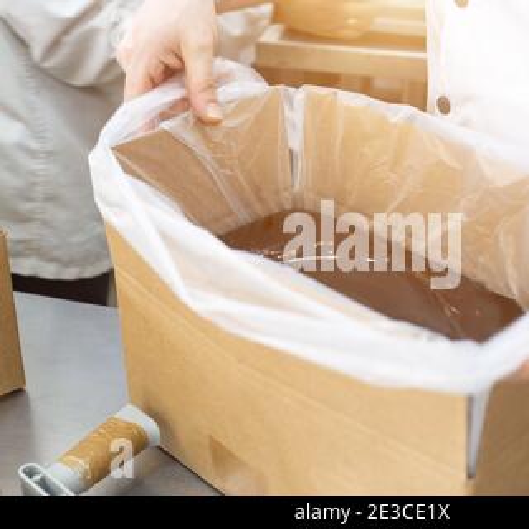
### How far from the camera would you say the cardboard box at (326, 407) is, in meters?
0.875 meters

### What distance is the tape roll at (103, 448) from the camera at, in meters?
0.976 meters

